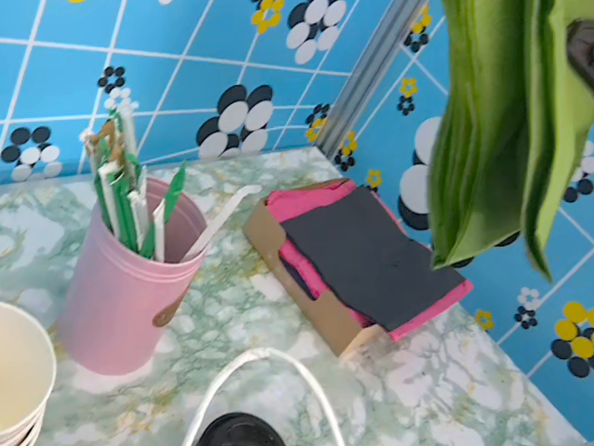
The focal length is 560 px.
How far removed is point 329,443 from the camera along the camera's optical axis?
61.6 cm

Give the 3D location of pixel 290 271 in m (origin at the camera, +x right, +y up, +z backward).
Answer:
(-0.012, -0.054, -0.724)

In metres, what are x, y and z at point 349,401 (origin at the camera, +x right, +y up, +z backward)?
(0.055, -0.187, -0.669)

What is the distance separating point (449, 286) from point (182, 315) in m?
0.368

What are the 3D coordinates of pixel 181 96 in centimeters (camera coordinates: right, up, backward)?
(-16.3, 16.8, -76.1)

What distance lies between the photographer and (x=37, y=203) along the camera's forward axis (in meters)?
0.632

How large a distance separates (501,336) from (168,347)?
56.6 cm

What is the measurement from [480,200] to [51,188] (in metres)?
0.531

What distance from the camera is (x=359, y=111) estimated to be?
3.399 feet

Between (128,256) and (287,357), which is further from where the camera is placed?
(287,357)

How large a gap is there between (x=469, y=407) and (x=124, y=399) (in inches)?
17.44

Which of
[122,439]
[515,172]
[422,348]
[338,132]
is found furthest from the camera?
[338,132]

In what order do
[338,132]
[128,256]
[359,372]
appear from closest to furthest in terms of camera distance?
1. [128,256]
2. [359,372]
3. [338,132]

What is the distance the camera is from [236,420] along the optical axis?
0.514 metres

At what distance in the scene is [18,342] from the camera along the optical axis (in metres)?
0.357

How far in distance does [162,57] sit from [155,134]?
0.401 ft

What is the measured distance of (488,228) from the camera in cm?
31.1

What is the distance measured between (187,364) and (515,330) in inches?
21.78

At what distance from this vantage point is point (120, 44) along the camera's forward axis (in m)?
0.631

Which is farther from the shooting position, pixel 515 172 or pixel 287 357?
pixel 287 357

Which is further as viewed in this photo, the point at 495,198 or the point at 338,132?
the point at 338,132

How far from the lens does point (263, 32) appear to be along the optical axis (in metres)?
0.785

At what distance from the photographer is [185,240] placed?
1.753ft
